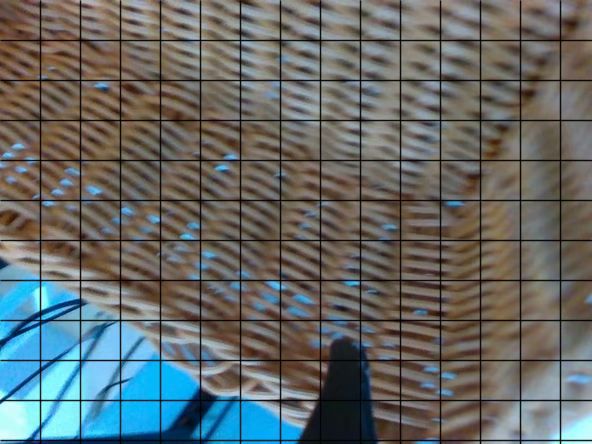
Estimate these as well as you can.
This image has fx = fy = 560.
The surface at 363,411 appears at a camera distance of 96 mm.
